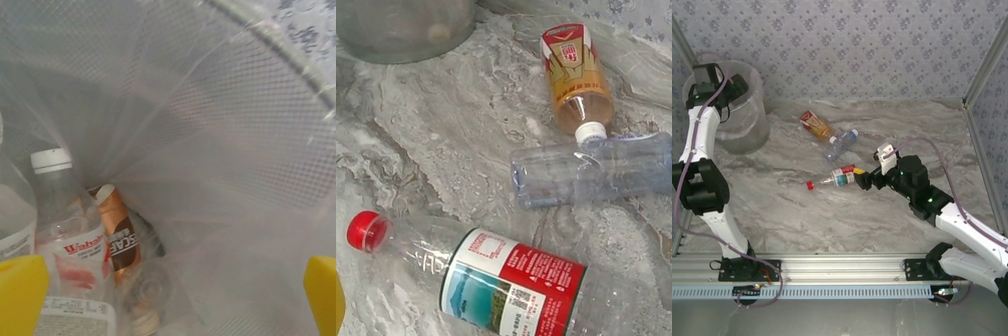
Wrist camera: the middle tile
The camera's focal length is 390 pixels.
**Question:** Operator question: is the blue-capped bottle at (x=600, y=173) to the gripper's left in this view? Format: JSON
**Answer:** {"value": false}

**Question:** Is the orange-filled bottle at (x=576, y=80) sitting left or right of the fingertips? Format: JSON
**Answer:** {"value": "right"}

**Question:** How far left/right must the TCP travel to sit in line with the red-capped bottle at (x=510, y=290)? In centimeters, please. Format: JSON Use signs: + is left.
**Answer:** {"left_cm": 1.5}

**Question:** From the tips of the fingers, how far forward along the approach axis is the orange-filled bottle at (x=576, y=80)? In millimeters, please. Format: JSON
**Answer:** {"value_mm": 329}

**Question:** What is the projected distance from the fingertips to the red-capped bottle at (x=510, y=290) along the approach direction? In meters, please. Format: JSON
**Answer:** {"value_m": 0.122}

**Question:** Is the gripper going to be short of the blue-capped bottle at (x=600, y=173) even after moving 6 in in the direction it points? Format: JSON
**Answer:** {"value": true}

